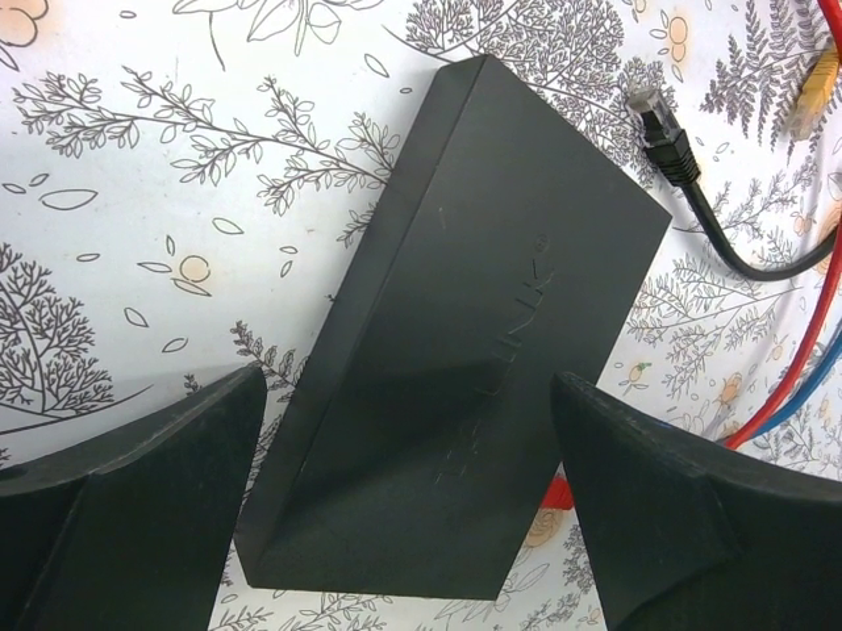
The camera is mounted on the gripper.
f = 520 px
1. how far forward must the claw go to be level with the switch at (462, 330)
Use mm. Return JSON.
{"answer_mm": 14}
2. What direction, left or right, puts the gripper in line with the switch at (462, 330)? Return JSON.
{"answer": "right"}
